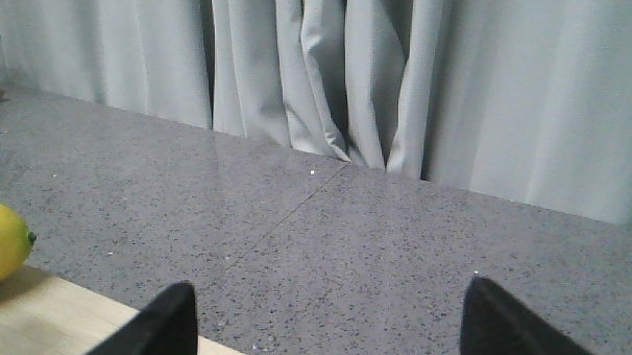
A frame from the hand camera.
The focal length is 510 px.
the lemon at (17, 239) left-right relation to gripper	left
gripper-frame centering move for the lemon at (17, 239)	left by 7.9 inches; down by 3.2 inches
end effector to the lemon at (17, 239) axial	7.7 inches
